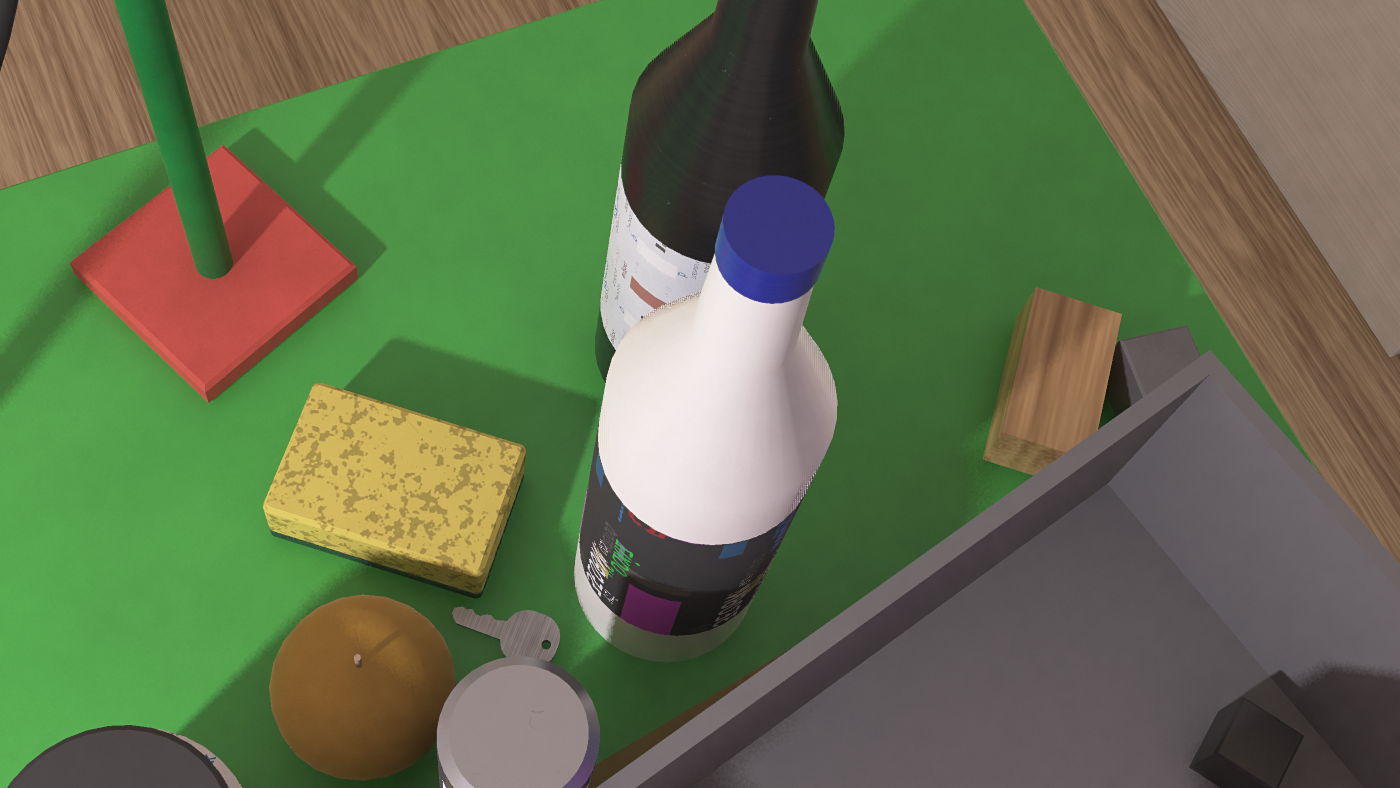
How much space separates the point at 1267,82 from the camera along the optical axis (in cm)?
174.5

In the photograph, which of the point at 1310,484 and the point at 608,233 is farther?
the point at 608,233

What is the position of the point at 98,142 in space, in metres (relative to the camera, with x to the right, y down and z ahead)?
(-0.568, -0.238, 1.653)

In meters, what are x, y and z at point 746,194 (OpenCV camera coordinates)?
(0.012, -0.053, 0.465)

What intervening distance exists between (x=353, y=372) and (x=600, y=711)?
7.18 inches

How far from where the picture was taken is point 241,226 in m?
0.76

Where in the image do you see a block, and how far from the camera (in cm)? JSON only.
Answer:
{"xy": [1051, 381], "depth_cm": 75.7}

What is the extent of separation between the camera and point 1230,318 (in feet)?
5.66

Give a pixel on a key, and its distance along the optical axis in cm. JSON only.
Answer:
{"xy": [515, 632], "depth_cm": 71.5}

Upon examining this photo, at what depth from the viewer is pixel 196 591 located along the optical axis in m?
0.71

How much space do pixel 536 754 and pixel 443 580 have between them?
0.16 metres

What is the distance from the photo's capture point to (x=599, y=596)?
0.69 metres

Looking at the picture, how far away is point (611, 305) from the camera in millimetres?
709

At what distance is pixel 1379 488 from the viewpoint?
65.68 inches

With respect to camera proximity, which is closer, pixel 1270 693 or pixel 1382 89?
pixel 1270 693

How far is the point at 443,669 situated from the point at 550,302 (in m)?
0.19

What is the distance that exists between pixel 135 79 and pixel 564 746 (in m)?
1.29

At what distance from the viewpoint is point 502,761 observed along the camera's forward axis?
56.1cm

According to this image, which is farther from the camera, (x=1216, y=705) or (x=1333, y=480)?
(x=1333, y=480)
